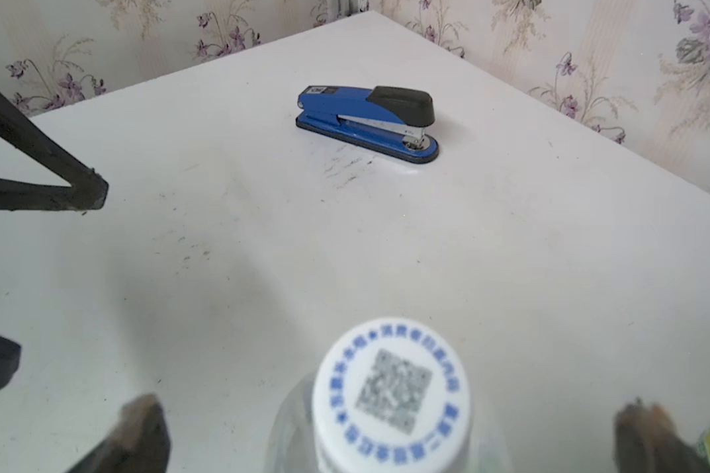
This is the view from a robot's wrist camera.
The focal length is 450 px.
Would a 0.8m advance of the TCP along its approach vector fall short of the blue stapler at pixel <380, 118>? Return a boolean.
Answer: false
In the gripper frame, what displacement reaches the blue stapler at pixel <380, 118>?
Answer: left: 0.006m, down: 0.061m, forward: 0.351m
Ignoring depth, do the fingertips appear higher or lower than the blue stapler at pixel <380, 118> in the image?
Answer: lower
